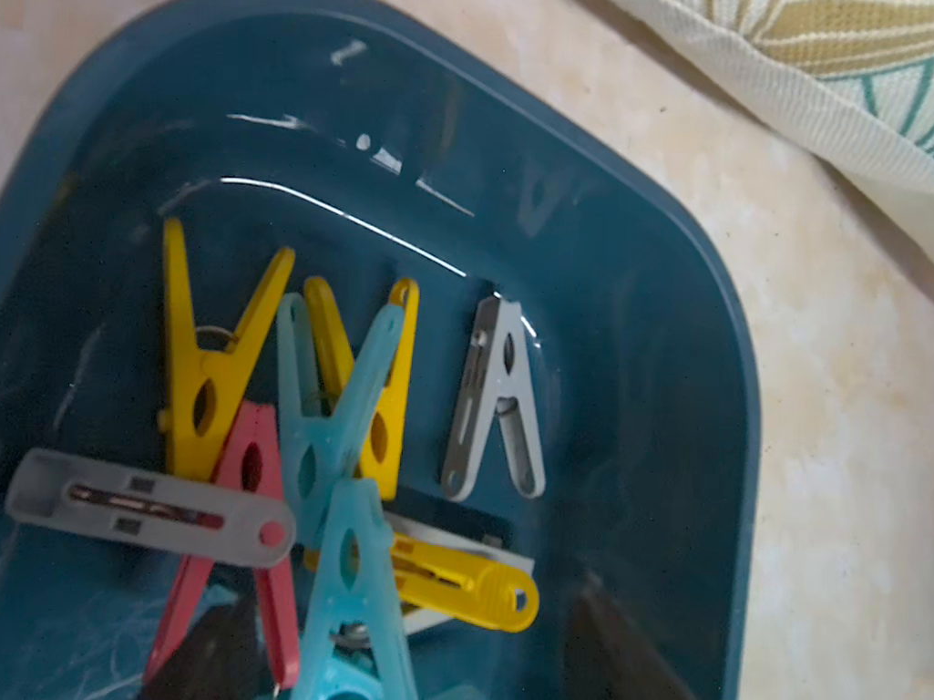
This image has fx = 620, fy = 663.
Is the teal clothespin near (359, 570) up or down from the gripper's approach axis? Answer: Down.
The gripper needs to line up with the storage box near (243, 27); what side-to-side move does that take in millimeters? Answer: Left 27mm.
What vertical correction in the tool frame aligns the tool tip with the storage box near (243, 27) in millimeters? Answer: Up 78mm.
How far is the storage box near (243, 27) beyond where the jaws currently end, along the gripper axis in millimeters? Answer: Roughly 44mm.
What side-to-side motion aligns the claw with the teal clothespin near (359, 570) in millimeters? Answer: Left 11mm.
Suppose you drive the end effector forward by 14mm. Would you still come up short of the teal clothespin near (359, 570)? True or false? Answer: True.
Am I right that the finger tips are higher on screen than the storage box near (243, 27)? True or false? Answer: False.
